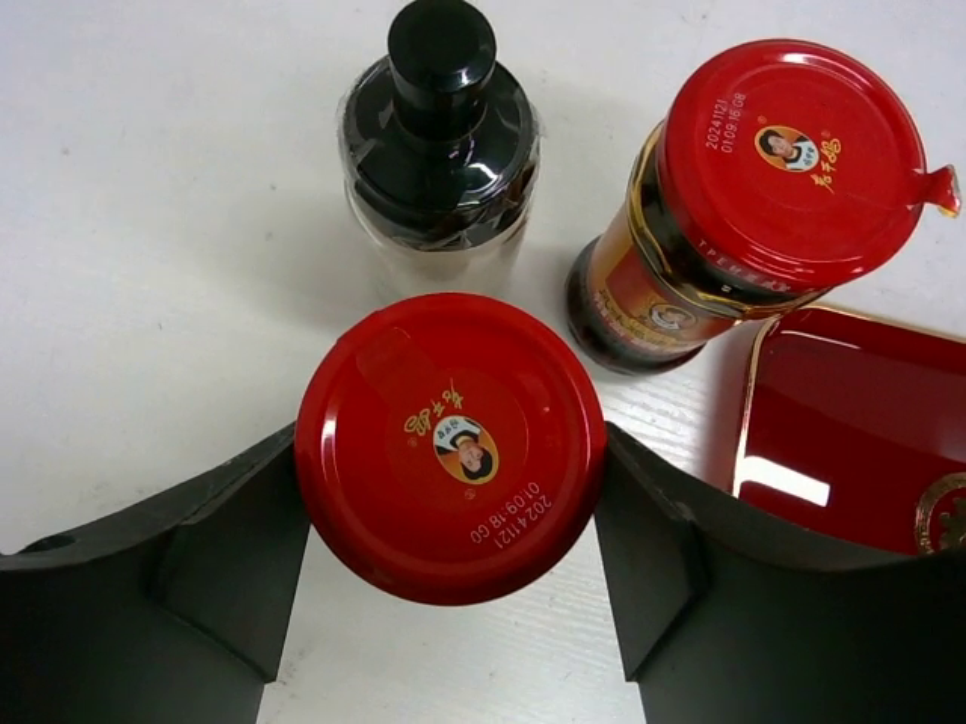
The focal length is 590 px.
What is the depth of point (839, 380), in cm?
27.1
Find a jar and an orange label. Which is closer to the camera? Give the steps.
Jar: at (773, 192), depth ~ 14.0 cm
Orange label: at (652, 320), depth ~ 20.4 cm
Compare the depths: 14.0 < 20.4
Closer to the camera: jar
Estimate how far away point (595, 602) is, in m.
0.247
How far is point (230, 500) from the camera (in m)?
0.095
